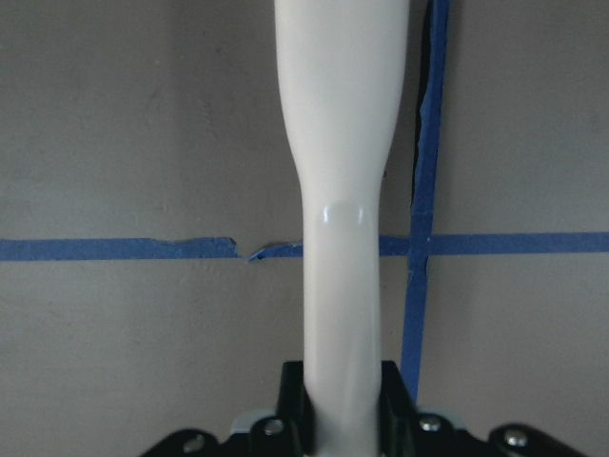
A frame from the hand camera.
What distance is point (92, 174) from the camera at in centimeters? No need to be exact. -> 19
What's the range from the camera to point (587, 343) in centimeters? No need to be exact. -> 22
Can you tell if point (338, 341) is closer to the camera than point (511, 280)? Reply YES or NO. -> YES
how far between point (596, 383) and point (511, 280)
In centimeters, please. No need to be exact. -> 8
Looking at this photo, is point (596, 383) or point (104, 219) farther from where the picture was taken? -> point (596, 383)
